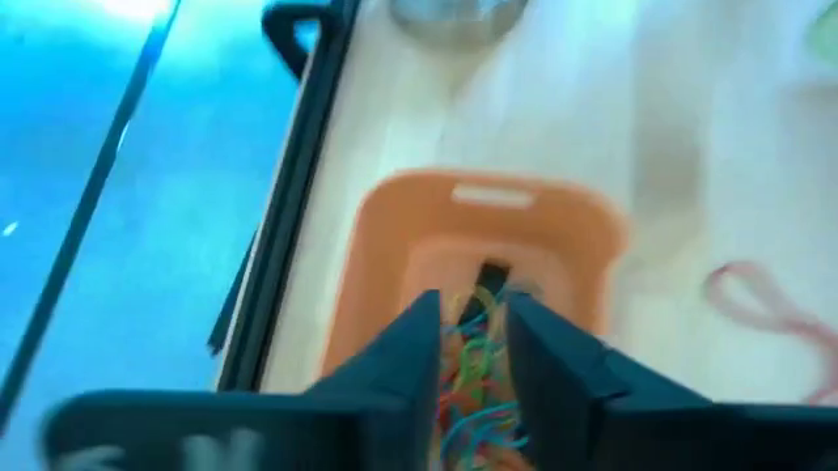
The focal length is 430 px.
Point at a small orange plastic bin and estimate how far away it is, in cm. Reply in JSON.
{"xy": [443, 220], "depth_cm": 28.3}
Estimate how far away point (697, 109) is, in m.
0.31
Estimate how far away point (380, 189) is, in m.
0.24
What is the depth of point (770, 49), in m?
0.31
